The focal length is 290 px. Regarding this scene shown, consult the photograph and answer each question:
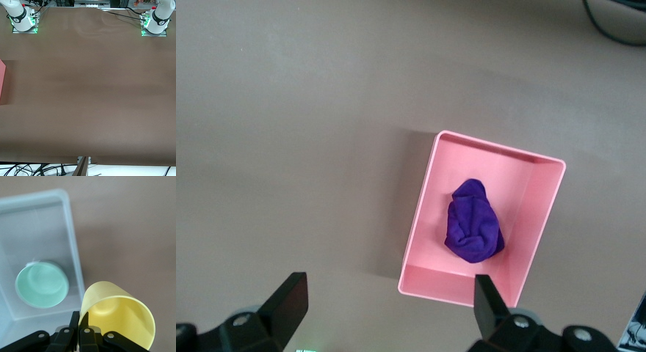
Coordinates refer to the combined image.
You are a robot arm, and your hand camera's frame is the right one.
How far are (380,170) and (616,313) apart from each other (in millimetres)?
677

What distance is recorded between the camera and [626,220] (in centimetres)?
64.8

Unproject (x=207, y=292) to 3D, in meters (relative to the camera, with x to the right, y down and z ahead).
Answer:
(-0.466, 0.262, 0.641)

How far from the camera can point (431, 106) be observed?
1.895ft

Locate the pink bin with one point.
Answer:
(423, 220)

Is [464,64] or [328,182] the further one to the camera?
[328,182]

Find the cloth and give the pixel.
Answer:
[473,223]

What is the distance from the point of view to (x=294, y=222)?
615 mm

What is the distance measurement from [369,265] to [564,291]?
0.472m

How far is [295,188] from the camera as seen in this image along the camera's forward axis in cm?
59.9

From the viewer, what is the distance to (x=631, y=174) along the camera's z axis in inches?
24.62

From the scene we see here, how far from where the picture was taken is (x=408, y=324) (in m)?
0.680

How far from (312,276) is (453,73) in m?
0.540

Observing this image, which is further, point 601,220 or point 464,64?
point 601,220

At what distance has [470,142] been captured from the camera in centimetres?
59.3

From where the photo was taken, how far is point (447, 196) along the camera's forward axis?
0.616 metres

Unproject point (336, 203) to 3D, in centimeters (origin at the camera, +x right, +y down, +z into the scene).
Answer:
(-16.4, 5.5, 61.0)

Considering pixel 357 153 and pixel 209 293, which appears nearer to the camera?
pixel 357 153

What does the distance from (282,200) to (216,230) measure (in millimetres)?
163
